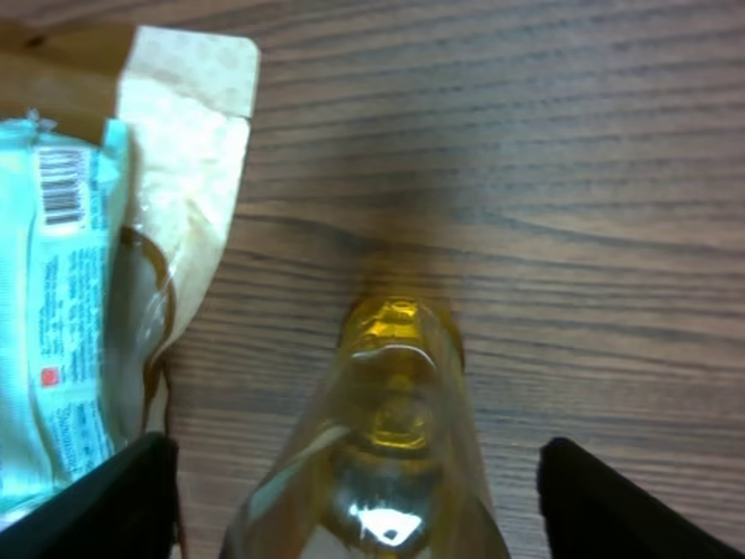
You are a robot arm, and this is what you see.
**For someone behind the camera facing the same way, is the printed barcode on their left-hand side?**
yes

**To put the printed barcode dead centre, is aiming the camera a bit more to the left the correct fix?**
yes

